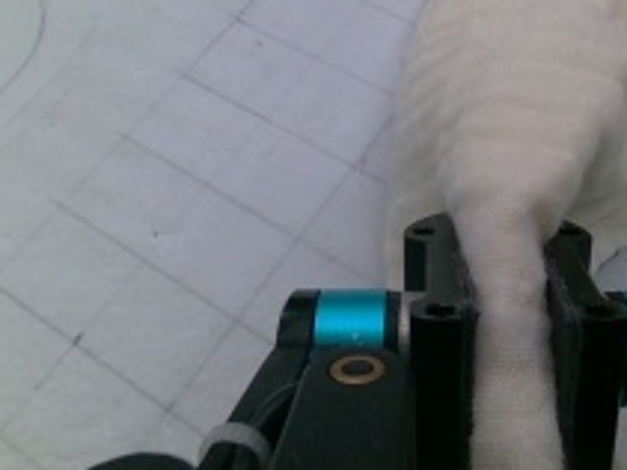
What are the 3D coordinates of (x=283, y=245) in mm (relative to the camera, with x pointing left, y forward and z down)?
(5, 132, 2)

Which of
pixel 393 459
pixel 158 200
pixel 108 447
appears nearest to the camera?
pixel 393 459

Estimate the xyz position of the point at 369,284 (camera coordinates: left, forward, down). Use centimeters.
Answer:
(-1.1, 12.0, 0.9)

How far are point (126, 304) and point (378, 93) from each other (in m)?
0.07

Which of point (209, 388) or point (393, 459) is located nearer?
point (393, 459)

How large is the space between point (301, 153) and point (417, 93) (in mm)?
29

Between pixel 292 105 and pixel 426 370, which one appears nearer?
pixel 426 370

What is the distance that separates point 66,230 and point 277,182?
0.04m

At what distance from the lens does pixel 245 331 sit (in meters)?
0.13

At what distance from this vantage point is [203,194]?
5.55 inches

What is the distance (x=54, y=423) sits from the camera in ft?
0.41

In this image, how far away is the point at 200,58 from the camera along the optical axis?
0.16 m

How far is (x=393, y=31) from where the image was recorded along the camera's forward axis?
0.496ft

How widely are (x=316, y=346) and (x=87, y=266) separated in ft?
0.24

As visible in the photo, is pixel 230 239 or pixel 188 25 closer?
pixel 230 239

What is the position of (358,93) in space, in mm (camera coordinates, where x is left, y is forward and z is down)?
(-10, 145, -32)

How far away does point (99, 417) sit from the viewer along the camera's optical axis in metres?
0.12

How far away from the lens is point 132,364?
0.13 meters

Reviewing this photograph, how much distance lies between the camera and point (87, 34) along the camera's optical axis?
0.17 meters

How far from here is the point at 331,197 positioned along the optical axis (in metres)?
0.14

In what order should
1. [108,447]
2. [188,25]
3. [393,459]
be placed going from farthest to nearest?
[188,25] > [108,447] > [393,459]

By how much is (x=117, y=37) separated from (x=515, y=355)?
0.413 ft

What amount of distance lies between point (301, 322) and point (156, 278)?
0.194ft
